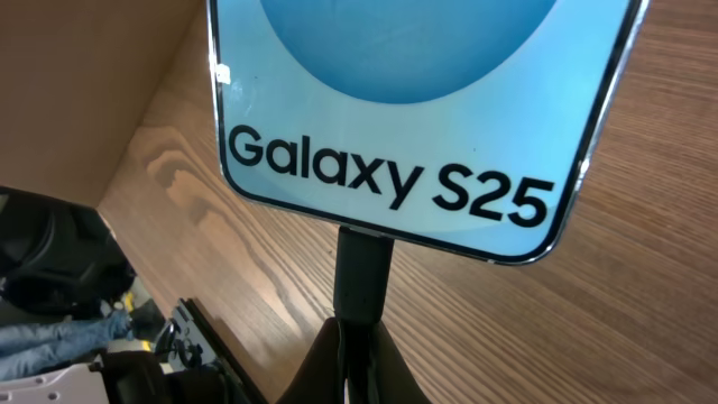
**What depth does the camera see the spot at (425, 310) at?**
about 33.9 cm

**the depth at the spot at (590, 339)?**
about 26.9 cm

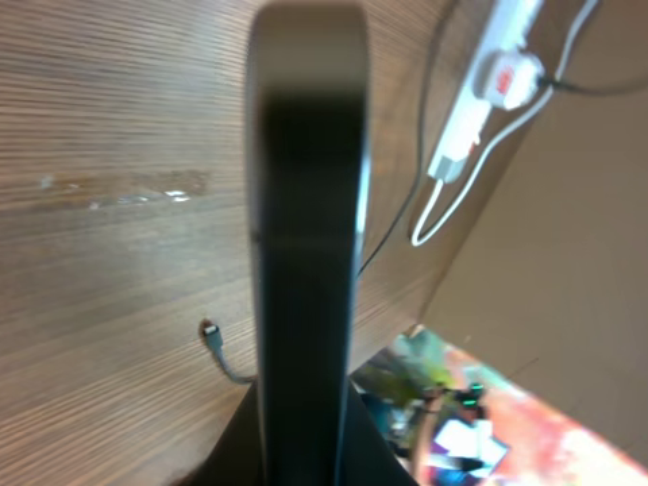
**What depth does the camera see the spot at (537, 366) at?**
about 88.5 cm

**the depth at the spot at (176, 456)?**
about 39.9 cm

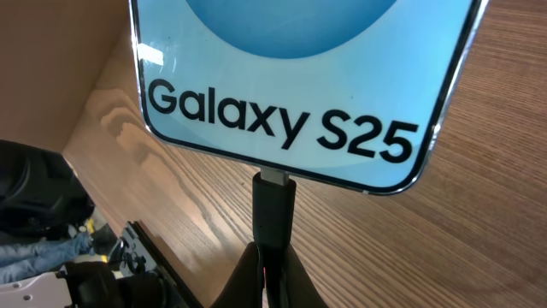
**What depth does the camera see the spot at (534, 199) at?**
about 24.6 cm

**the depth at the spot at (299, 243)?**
about 34.6 cm

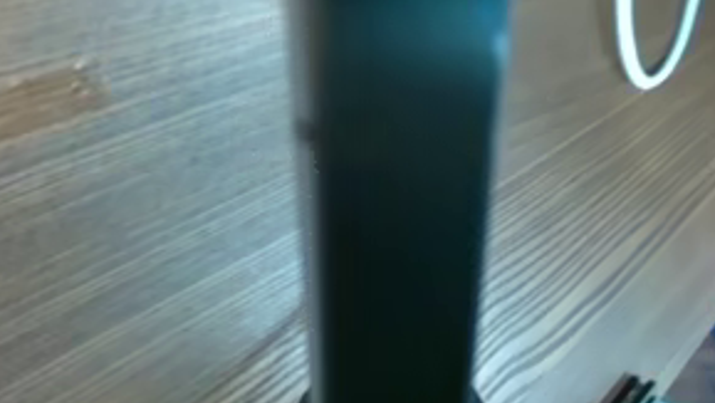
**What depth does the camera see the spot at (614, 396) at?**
about 61.7 cm

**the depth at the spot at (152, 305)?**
about 29.9 cm

